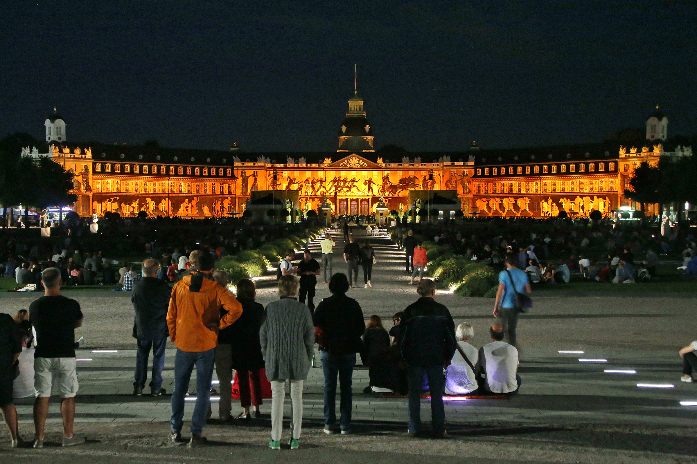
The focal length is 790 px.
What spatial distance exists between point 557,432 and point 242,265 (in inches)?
670

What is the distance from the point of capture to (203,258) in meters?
7.17

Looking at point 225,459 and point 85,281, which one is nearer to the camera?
point 225,459

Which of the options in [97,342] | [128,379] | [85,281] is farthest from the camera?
[85,281]

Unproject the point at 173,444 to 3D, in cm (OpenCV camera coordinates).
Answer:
(-154, 188, 694)

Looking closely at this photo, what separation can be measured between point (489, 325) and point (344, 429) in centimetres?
712

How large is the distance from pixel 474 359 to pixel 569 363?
247 centimetres

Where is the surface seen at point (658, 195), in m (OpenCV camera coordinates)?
(29.25, -3.45, 74.25)

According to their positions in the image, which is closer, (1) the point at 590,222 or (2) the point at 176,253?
(2) the point at 176,253

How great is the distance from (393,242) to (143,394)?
134ft

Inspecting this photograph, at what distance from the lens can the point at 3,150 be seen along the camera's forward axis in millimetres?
66875

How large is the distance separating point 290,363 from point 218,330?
0.79 metres

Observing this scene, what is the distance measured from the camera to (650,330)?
13664mm

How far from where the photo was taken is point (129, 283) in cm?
1869

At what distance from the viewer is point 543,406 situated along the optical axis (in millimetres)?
8273

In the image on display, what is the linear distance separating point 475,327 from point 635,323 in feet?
10.3

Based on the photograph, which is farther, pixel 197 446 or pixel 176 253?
pixel 176 253

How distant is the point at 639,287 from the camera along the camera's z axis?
67.6 feet

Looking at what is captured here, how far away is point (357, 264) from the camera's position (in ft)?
70.1

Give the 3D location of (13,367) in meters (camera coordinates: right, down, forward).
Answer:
(-2.93, 1.19, 6.90)

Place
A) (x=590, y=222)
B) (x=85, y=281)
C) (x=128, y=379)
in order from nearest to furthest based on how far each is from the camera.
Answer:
(x=128, y=379), (x=85, y=281), (x=590, y=222)

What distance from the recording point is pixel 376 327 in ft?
29.7

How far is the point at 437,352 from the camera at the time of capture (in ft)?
23.7
